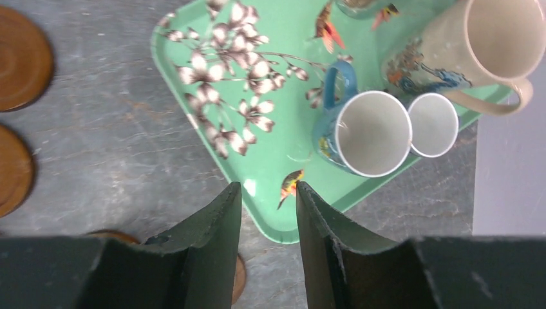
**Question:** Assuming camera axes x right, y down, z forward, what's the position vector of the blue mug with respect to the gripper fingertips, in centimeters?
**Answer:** (11.3, -4.6, 19.2)

